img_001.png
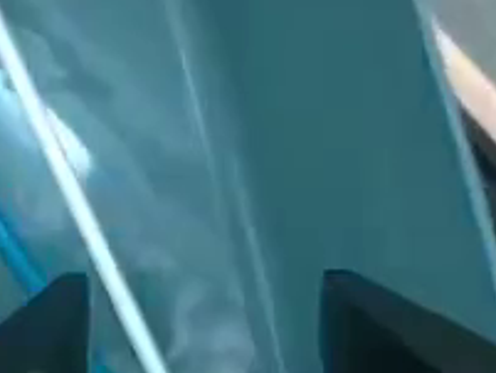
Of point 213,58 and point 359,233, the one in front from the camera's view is point 359,233.
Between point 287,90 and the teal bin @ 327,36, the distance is 3 centimeters.
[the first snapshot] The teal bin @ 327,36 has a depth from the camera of 22 centimeters.
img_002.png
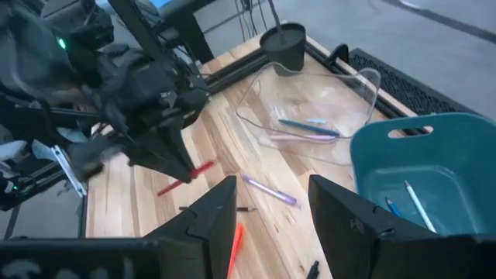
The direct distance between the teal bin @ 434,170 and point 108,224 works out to 69 centimeters.
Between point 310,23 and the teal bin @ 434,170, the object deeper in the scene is point 310,23.
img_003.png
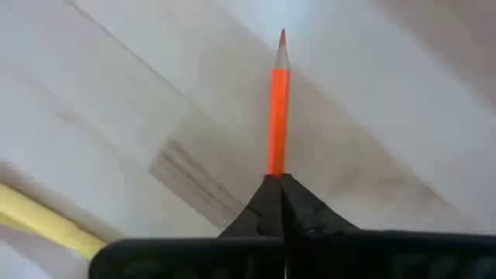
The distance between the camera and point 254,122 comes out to 12 centimeters.
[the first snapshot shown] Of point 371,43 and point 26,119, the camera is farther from point 26,119.
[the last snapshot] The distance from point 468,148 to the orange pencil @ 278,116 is 9 centimeters.
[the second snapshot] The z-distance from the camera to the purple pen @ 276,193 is 49 centimeters.
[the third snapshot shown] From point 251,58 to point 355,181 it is 8 centimeters.
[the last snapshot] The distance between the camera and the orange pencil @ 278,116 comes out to 12 centimeters.
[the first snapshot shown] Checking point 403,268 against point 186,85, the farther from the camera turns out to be point 186,85.
